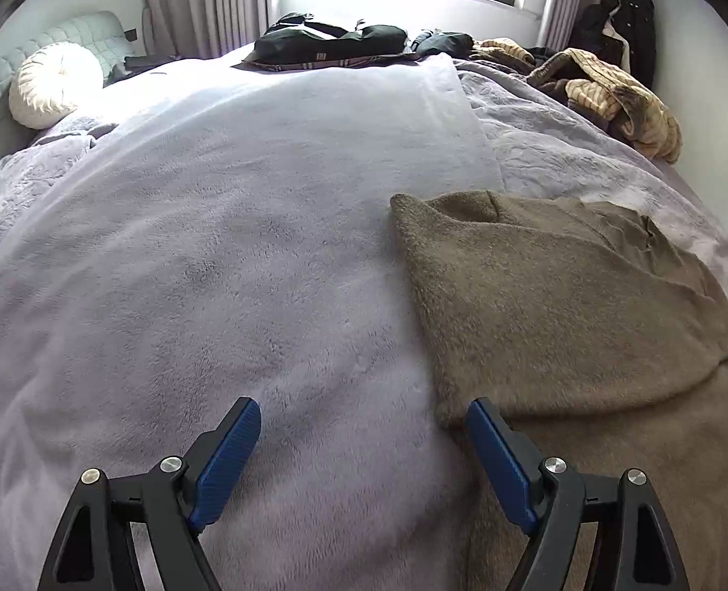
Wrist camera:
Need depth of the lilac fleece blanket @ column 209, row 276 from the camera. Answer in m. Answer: 0.160 m
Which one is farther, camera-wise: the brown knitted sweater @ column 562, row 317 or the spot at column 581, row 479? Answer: the brown knitted sweater @ column 562, row 317
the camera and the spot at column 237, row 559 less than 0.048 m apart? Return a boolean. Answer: false
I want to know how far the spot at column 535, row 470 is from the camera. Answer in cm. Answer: 6.6 cm
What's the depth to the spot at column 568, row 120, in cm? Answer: 37.8 cm
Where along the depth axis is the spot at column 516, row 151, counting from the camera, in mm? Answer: 300 mm
